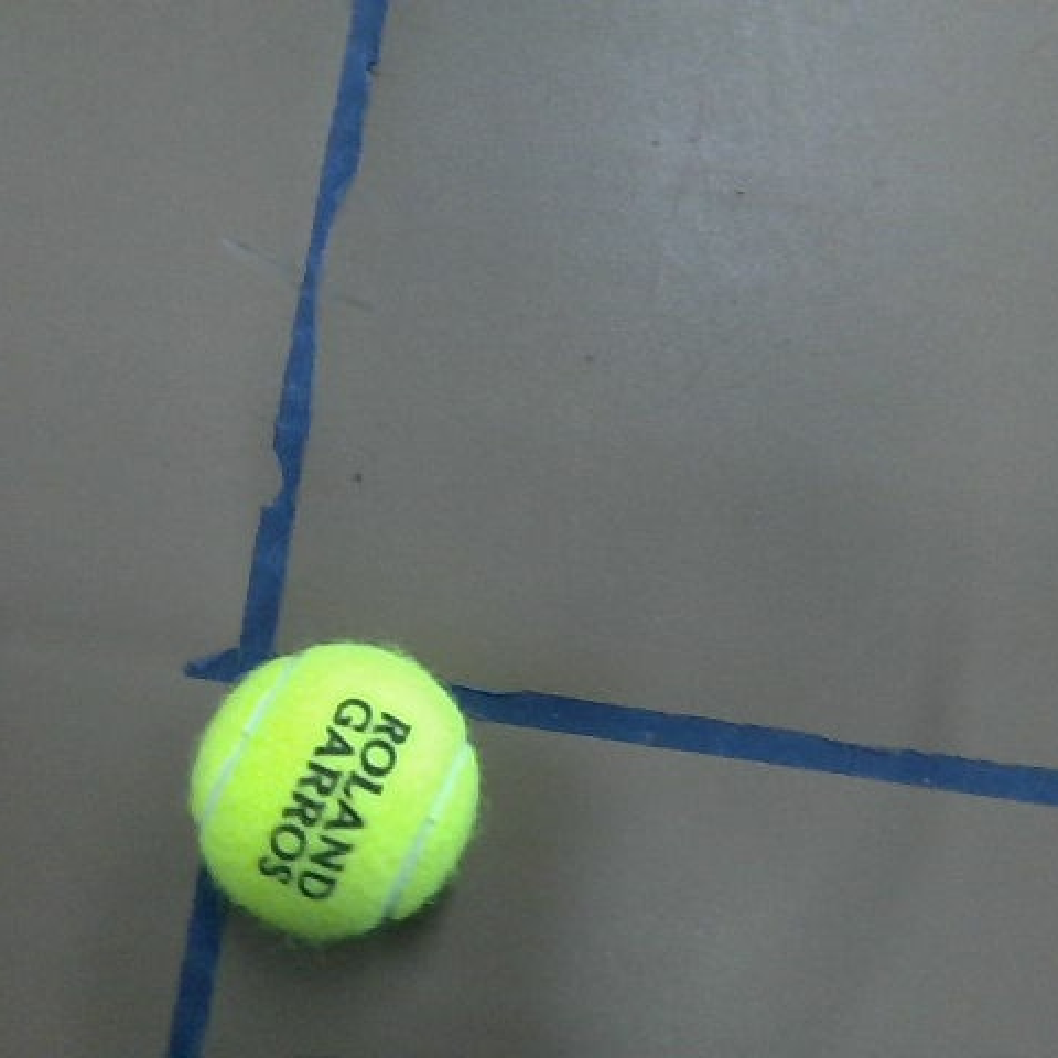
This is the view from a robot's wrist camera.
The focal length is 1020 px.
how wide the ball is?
approx. 0.065 m

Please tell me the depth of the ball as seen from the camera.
approx. 0.224 m

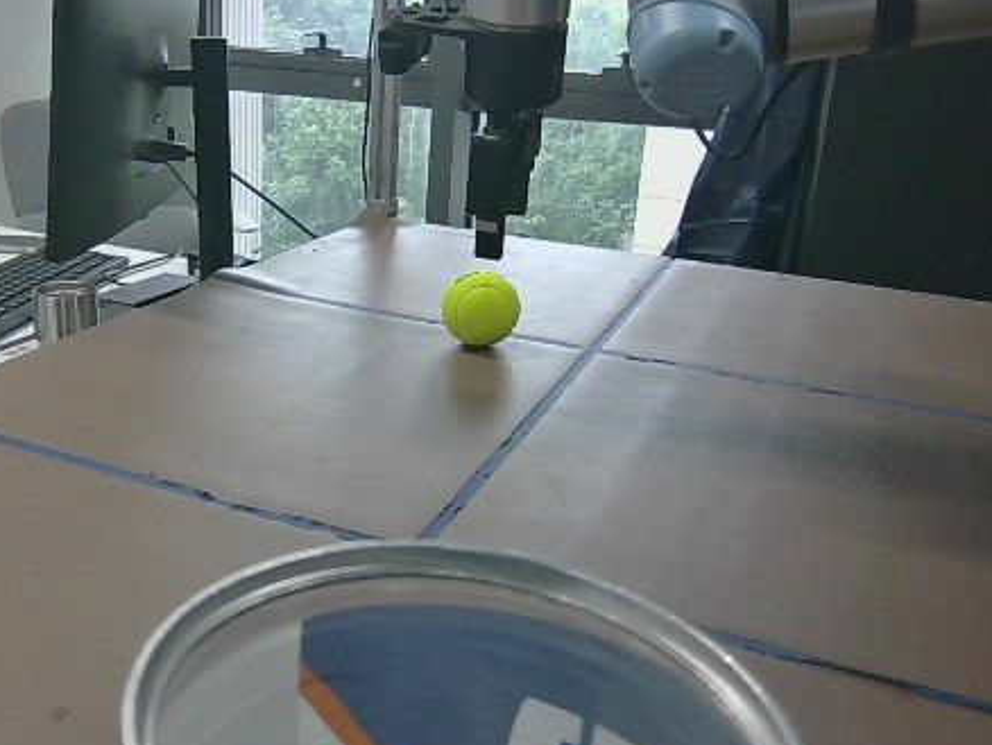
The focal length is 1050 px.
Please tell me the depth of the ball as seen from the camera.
approx. 0.888 m

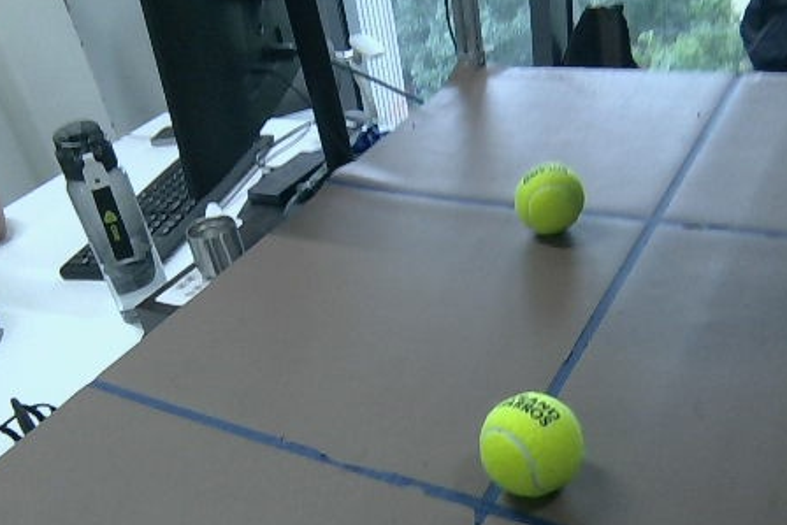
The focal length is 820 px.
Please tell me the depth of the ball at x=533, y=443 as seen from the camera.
approx. 0.515 m

